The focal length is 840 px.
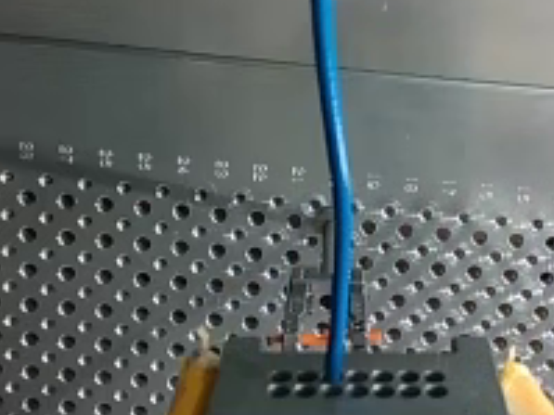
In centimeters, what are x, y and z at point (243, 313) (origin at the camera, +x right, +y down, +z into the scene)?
(-1.8, 5.8, 46.1)

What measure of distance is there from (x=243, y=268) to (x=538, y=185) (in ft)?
0.536

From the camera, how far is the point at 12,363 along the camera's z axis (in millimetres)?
476

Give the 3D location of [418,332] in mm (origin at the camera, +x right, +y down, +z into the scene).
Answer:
(79, 70, 458)

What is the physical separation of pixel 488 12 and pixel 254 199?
0.496 ft

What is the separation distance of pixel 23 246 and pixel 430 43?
0.781ft

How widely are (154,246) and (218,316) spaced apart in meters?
0.052

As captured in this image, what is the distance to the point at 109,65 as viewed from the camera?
0.435 m

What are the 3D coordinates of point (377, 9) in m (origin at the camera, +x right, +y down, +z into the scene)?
(0.050, -0.097, 0.419)

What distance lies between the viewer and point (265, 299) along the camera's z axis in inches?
18.05

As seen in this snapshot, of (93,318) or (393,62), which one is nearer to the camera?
(393,62)

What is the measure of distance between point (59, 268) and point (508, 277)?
243 mm

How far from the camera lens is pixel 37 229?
0.457m

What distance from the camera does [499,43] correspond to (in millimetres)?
418

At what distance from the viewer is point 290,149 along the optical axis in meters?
0.438

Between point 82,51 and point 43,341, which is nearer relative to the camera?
point 82,51

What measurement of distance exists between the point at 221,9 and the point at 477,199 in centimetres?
16.2

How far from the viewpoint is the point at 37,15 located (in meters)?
0.431

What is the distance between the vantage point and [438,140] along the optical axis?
0.432 metres

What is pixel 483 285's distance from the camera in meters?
0.448
